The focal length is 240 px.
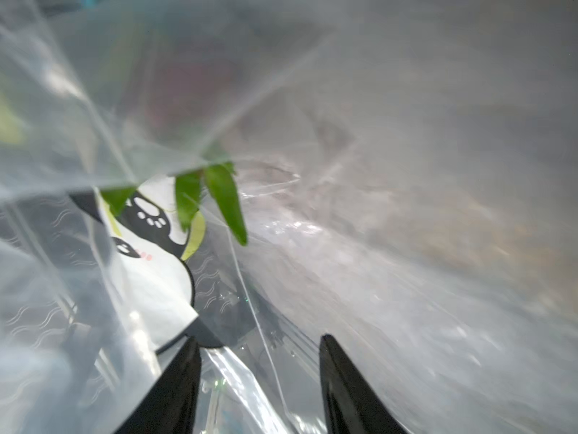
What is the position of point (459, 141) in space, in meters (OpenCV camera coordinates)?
(0.077, -0.032, 0.119)

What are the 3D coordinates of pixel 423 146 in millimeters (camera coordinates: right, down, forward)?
(67, -34, 132)

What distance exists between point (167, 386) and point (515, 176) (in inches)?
5.78

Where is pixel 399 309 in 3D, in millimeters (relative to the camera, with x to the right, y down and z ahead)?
(83, 66, 197)

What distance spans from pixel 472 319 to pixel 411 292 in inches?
1.37

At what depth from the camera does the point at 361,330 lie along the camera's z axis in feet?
0.820

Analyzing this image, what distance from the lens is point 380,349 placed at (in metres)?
0.238

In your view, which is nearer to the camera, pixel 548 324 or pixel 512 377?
pixel 548 324

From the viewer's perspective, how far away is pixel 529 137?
0.102 metres

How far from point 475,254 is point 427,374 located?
0.377 ft

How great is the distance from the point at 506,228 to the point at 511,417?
117 mm

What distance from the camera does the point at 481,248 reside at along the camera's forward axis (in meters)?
0.133

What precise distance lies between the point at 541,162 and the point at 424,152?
41 mm

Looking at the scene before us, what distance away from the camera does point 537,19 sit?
0.291 ft

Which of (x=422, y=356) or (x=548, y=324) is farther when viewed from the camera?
(x=422, y=356)

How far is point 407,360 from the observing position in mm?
214

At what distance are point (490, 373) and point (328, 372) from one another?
0.432 ft

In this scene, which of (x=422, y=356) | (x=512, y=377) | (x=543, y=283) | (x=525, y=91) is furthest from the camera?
(x=422, y=356)

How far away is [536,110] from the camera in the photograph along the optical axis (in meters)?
0.097

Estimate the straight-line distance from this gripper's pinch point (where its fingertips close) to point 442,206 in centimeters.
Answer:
11.4

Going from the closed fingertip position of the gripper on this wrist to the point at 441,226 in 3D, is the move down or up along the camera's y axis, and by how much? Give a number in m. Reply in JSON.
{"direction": "up", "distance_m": 0.045}

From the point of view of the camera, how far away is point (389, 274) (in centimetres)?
18.9

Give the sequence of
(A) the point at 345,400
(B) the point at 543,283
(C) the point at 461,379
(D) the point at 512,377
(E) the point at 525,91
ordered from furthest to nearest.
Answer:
(C) the point at 461,379, (D) the point at 512,377, (B) the point at 543,283, (E) the point at 525,91, (A) the point at 345,400

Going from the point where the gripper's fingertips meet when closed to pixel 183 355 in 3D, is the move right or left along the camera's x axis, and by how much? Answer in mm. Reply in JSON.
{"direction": "left", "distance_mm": 25}

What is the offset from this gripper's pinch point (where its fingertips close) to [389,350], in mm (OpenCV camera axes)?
(97, 61, 132)

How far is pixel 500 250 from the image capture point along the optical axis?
0.127m
